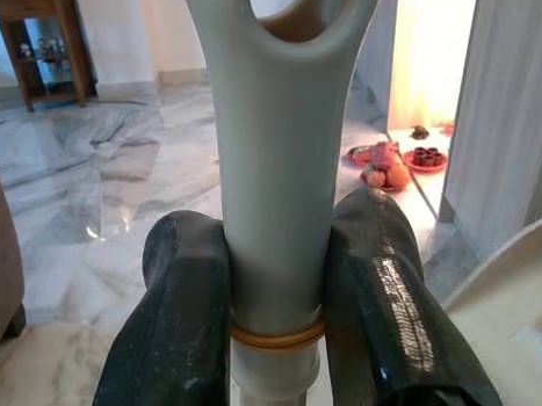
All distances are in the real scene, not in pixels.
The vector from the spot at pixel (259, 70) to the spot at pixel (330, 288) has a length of 4.0cm.
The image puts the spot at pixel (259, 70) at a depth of 6.6cm.
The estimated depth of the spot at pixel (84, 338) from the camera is 110.6cm.
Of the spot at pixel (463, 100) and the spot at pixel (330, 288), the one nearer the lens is the spot at pixel (330, 288).
